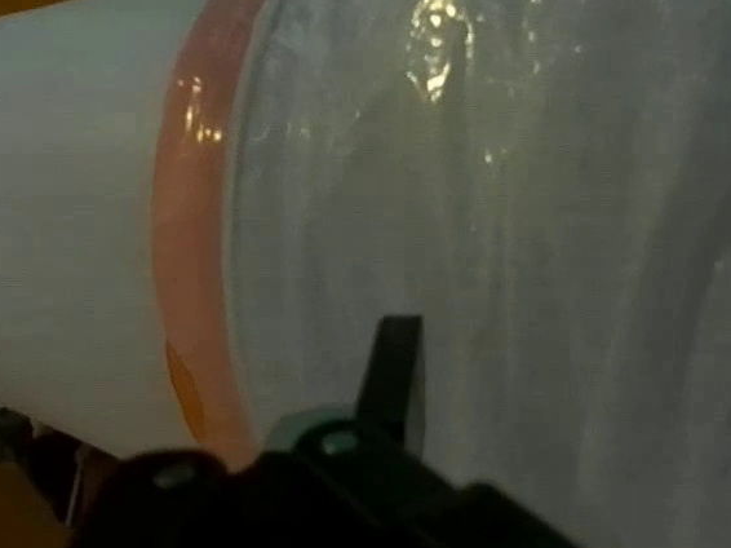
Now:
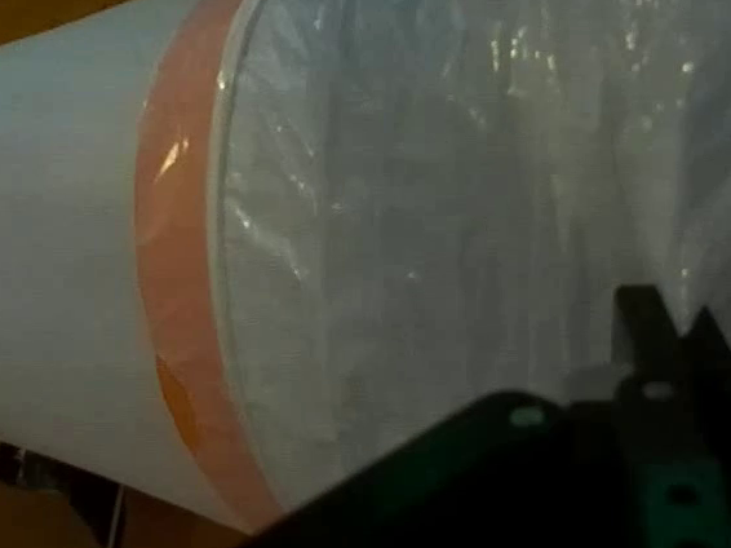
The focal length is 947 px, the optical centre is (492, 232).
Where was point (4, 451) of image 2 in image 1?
out of view
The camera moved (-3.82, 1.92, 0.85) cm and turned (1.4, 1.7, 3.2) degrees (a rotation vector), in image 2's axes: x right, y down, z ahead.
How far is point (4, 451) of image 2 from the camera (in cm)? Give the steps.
In image 1: out of view, so can't triangulate
Depth by eye ≈ 50.4 cm
